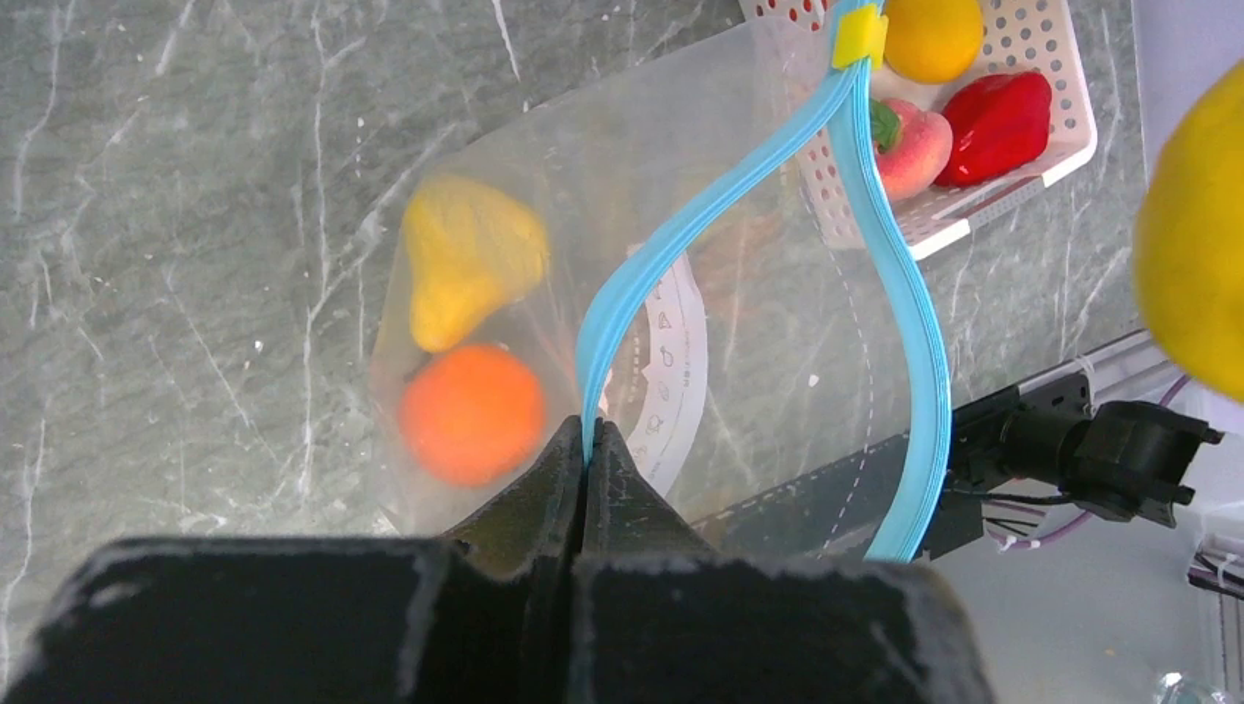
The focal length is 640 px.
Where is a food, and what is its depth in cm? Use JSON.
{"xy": [995, 113], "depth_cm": 46.2}
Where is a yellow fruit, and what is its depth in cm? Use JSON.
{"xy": [935, 37], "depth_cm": 44.7}
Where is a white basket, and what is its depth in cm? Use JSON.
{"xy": [1030, 35], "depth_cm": 47.2}
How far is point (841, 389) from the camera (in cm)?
51.5
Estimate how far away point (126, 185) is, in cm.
33.7
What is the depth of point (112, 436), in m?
0.346
